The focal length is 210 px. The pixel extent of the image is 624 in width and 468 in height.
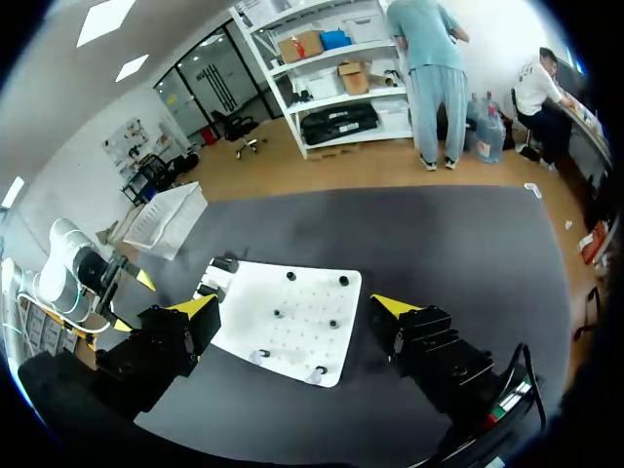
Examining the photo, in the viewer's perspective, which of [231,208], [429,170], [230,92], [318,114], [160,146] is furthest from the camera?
[160,146]

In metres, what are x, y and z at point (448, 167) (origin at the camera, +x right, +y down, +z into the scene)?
(1.164, -0.471, 1.266)

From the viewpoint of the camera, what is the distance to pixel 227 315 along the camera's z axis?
0.983 feet

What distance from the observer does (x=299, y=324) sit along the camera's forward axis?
253 mm

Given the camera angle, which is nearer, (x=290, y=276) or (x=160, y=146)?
(x=290, y=276)

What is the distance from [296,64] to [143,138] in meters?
3.761

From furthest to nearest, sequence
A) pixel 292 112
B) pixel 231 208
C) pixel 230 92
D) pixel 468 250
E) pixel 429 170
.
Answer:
pixel 230 92
pixel 292 112
pixel 429 170
pixel 231 208
pixel 468 250

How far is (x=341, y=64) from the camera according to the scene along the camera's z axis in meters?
1.211

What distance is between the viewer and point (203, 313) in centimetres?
8.0

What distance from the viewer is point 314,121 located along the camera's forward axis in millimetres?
1820

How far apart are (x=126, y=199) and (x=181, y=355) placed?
437.4 centimetres

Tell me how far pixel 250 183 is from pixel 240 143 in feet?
5.088

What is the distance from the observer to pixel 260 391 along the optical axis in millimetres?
207

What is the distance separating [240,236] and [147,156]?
4352mm

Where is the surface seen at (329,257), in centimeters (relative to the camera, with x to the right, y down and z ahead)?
(4.4, 4.7, 31.3)

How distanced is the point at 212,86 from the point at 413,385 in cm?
469.2

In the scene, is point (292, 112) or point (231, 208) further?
point (292, 112)

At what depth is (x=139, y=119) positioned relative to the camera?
2.901 meters

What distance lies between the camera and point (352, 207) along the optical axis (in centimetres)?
36.4

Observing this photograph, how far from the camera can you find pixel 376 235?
0.306 m

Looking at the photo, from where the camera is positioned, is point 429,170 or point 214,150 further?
point 214,150

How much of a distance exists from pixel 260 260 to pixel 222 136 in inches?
185.07

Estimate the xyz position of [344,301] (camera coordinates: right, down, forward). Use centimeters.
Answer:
(5.7, 9.7, 25.1)
